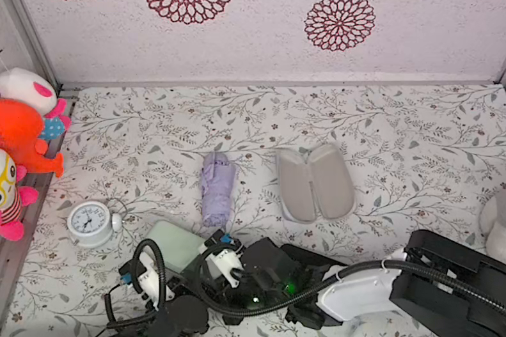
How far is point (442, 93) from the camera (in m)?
1.235
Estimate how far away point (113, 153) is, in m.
1.103
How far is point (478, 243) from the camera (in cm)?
96.1
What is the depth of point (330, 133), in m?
1.144
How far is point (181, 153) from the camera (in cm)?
110.1
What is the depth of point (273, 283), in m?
0.722
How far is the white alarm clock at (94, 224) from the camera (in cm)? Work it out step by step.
Actual size: about 10.9 cm
Edge pixels: (66, 224), (123, 224)
Apparent size = 123 - 66 = 57 px
Focal length: about 480 px
Distance from the camera = focal length * actual size / apparent size = 480 * 10.9 / 57 = 91.8 cm
